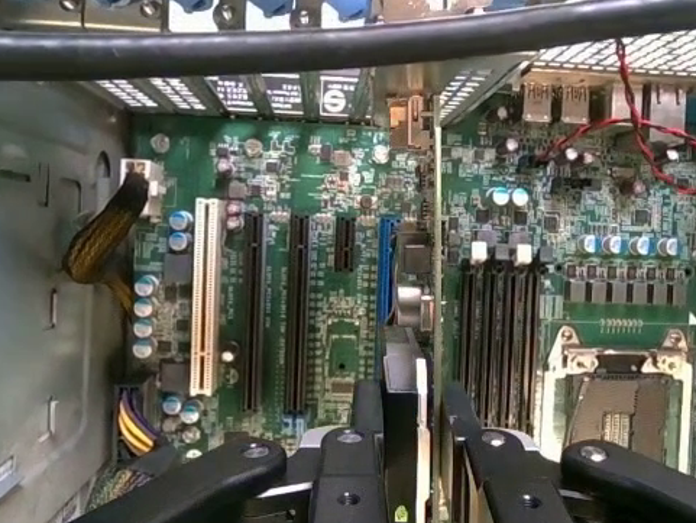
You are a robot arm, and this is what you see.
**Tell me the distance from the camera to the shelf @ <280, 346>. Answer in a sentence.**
I can't spot any shelf.

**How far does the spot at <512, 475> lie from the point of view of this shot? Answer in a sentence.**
It's about 9.5 centimeters away.

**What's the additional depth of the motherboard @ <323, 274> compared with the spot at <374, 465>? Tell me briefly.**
By about 16.4 centimeters.

